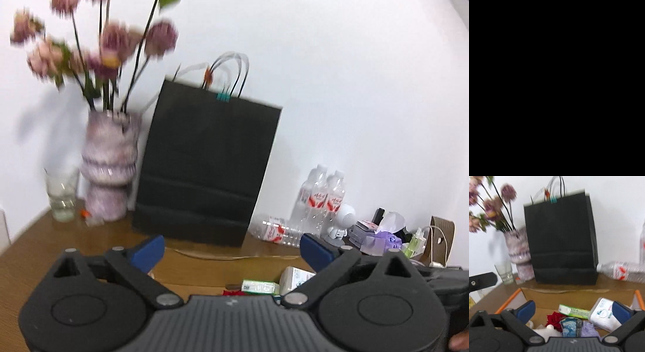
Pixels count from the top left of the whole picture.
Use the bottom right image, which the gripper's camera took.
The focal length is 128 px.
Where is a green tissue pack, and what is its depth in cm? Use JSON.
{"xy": [573, 311], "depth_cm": 27.7}
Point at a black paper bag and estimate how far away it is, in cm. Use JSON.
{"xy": [561, 240], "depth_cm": 44.2}
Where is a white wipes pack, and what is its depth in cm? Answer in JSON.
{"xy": [601, 313], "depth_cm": 26.8}
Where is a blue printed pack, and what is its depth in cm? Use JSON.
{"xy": [571, 327], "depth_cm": 23.7}
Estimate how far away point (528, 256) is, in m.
0.536
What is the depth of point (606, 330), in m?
0.254
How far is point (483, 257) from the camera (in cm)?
81.0
